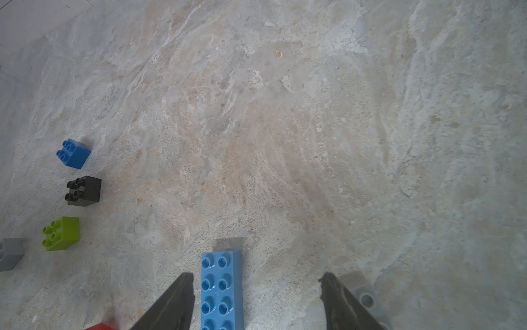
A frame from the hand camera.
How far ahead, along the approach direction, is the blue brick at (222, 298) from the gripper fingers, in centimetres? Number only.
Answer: 3.2
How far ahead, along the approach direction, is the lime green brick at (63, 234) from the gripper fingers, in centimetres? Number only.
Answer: 11.9
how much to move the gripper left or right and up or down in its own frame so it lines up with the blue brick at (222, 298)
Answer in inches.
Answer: left by 1.1 / down by 2.7
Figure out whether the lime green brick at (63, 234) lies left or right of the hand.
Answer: left
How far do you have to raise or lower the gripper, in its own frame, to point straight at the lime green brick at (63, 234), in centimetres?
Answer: down by 8.6
